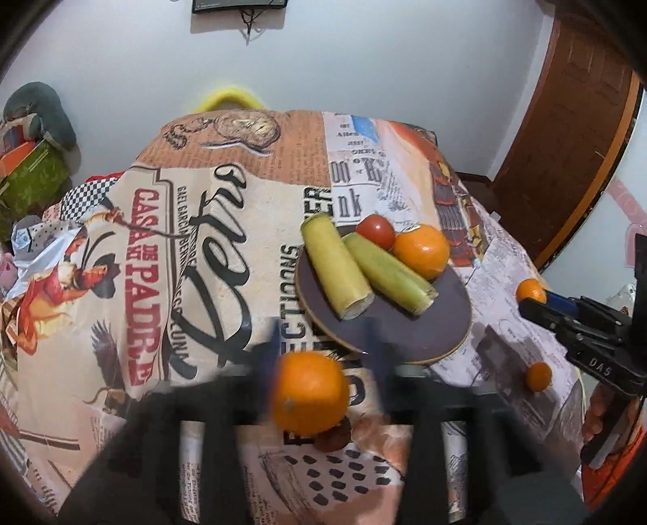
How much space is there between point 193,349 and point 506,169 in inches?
92.51

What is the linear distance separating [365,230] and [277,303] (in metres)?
0.125

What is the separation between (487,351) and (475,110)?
71.08 inches

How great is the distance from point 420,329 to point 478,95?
1.814m

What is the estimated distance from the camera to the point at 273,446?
14.4cm

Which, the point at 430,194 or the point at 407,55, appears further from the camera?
the point at 407,55

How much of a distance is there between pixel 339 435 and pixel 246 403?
128 millimetres

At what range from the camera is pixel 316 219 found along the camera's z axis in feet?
0.817

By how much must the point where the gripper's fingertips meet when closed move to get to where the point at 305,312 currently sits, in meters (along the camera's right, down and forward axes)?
(-0.017, 0.014, 0.095)

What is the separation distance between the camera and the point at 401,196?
0.379 meters

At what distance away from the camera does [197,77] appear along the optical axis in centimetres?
78.6

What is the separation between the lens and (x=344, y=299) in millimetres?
207

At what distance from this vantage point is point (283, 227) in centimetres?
30.1

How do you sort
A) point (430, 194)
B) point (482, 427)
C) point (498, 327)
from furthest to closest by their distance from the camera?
point (430, 194) → point (498, 327) → point (482, 427)

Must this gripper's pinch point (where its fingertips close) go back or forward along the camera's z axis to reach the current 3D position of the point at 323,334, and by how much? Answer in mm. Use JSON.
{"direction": "forward", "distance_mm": 83}

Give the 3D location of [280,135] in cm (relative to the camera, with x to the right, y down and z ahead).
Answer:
(-8.3, -23.2, 41.8)

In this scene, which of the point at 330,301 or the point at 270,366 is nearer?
the point at 270,366

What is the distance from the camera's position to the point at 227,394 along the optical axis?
0.065m

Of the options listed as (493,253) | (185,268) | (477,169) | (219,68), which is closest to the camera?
(185,268)

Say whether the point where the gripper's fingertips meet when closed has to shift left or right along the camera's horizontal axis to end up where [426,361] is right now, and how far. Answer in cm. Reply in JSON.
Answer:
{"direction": "right", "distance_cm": 8.4}

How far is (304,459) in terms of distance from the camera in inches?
5.48

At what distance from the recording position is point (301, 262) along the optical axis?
0.244m

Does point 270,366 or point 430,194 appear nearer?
point 270,366

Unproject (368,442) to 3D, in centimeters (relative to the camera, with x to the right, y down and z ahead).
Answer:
(3.4, 13.9, 15.0)

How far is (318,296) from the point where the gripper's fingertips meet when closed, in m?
0.094

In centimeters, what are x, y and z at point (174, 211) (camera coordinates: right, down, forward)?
(-19.0, -6.2, 27.1)

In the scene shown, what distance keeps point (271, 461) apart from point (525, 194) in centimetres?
224.9
